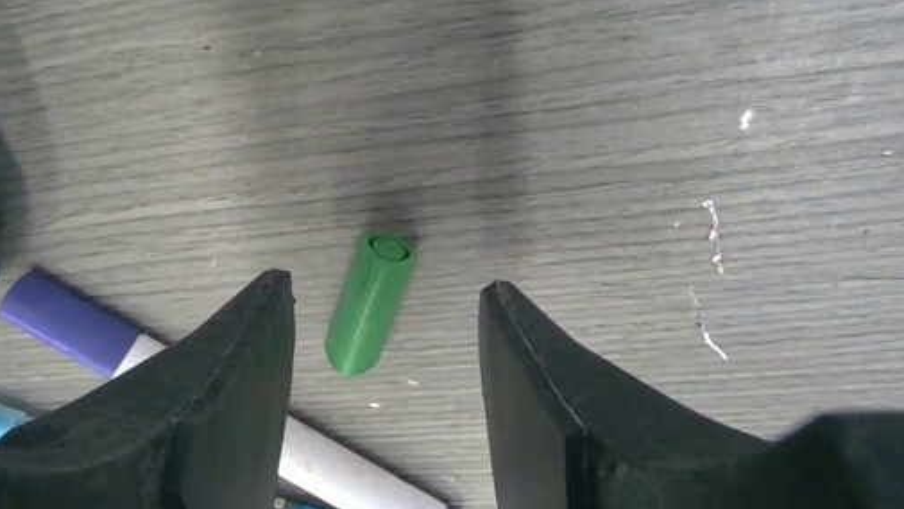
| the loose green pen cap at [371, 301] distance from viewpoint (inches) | 6.3 |
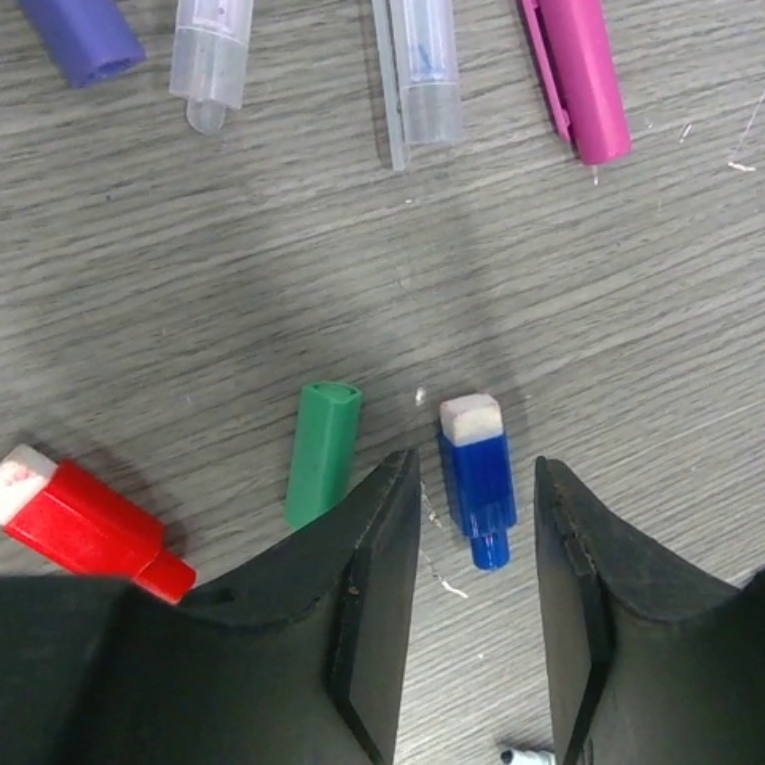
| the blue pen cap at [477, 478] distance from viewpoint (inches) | 5.9 |
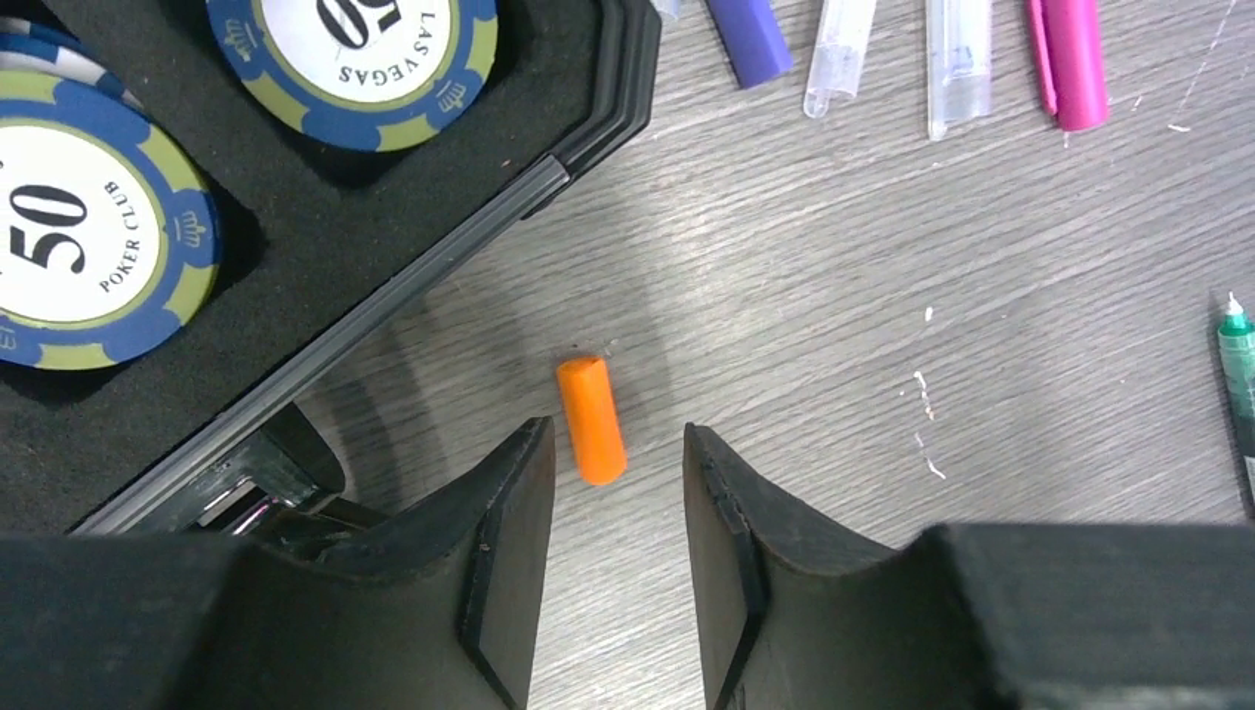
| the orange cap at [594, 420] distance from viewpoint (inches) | 6.3 |
